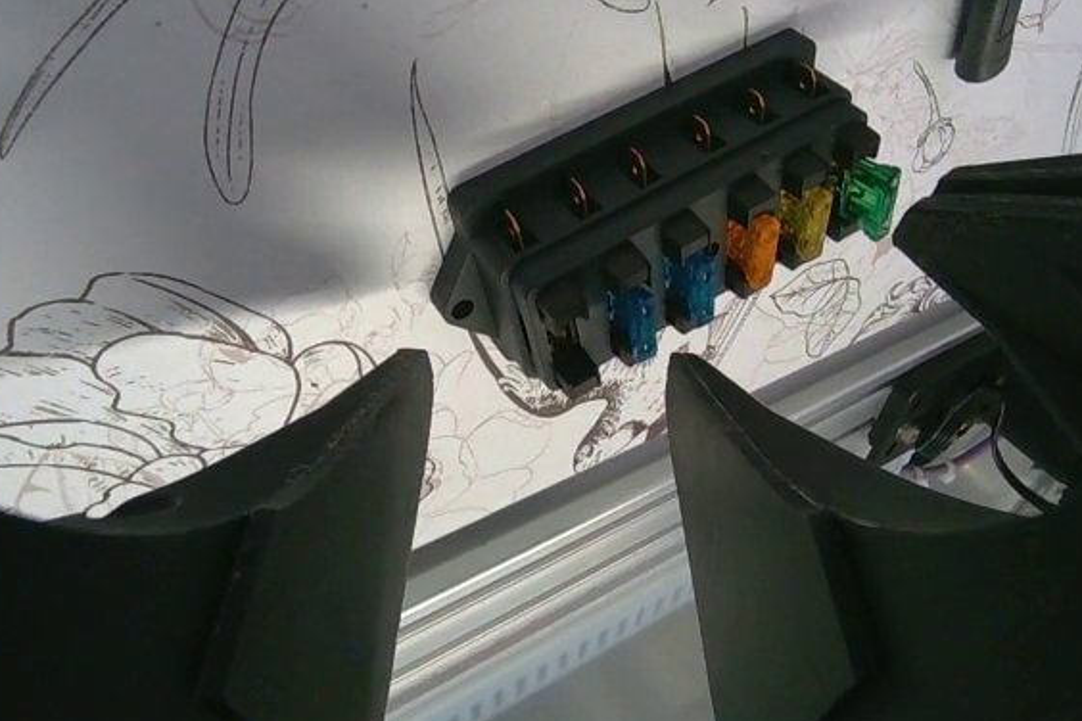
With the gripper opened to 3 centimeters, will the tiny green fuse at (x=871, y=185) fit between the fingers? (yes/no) yes
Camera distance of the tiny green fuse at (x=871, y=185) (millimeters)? Maybe 170 millimeters.
